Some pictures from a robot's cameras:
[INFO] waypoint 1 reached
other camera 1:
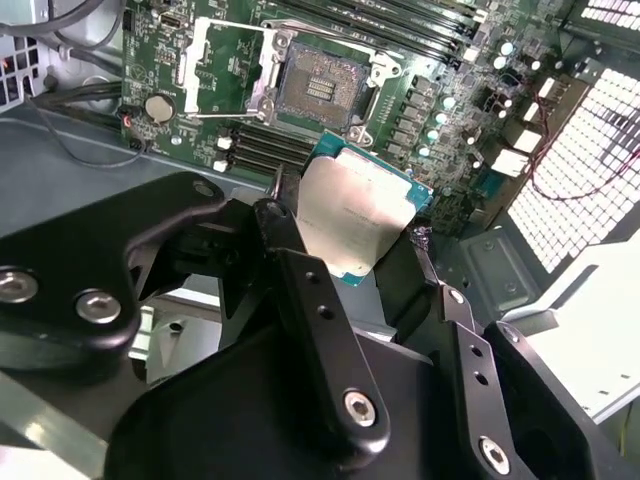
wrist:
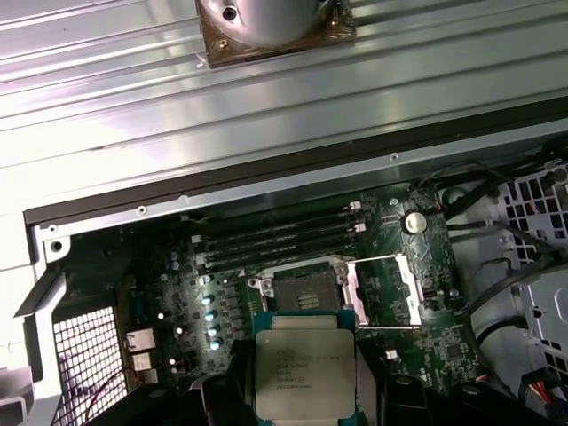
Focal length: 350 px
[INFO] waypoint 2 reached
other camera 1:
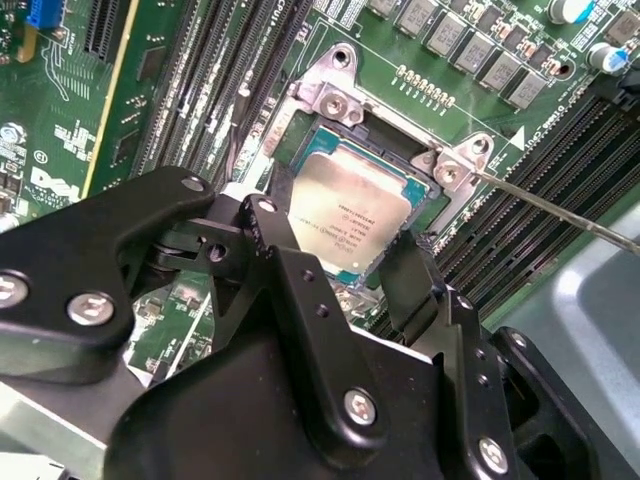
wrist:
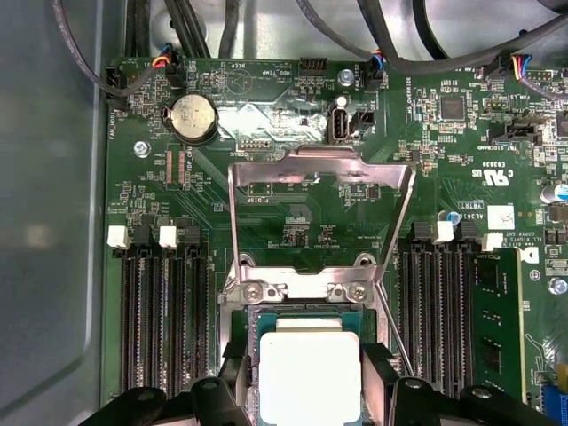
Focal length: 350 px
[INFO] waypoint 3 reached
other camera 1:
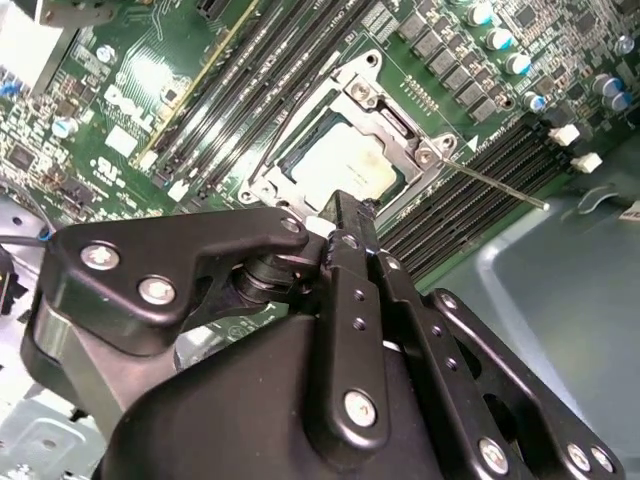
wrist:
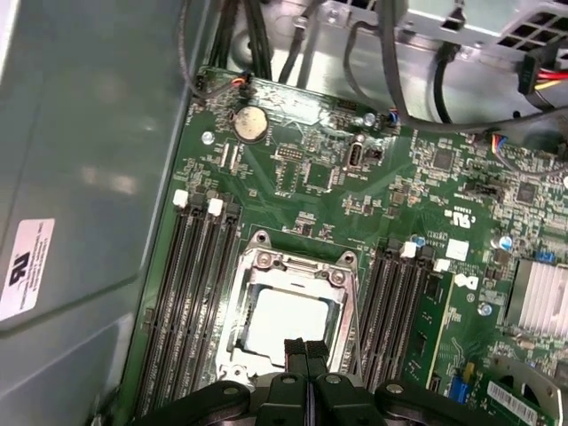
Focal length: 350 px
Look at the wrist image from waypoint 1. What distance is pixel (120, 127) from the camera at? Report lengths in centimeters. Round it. 37 centimetres
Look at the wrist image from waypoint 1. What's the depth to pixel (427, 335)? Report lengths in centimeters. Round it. 32 centimetres
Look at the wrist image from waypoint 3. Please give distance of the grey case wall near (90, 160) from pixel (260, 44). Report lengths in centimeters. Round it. 14 centimetres
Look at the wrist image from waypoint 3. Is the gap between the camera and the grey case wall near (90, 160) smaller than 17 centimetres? yes
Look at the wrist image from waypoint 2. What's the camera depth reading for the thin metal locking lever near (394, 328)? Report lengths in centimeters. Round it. 16 centimetres
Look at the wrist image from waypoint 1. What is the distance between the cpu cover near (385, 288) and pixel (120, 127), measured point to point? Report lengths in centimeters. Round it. 32 centimetres
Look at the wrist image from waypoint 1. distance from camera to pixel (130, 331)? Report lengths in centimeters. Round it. 30 centimetres
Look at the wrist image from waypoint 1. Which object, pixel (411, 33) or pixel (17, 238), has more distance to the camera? pixel (411, 33)
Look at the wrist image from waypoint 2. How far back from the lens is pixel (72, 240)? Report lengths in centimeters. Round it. 14 centimetres
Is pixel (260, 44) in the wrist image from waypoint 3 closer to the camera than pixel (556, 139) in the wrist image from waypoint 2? no
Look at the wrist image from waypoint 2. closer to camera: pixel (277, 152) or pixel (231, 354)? pixel (231, 354)
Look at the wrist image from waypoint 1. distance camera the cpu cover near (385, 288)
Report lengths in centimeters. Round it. 33 centimetres
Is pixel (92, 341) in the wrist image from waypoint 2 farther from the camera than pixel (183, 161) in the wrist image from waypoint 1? no
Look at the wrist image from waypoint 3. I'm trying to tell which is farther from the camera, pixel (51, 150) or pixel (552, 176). pixel (552, 176)
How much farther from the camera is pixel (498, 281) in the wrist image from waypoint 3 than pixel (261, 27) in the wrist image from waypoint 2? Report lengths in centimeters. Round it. 4 centimetres
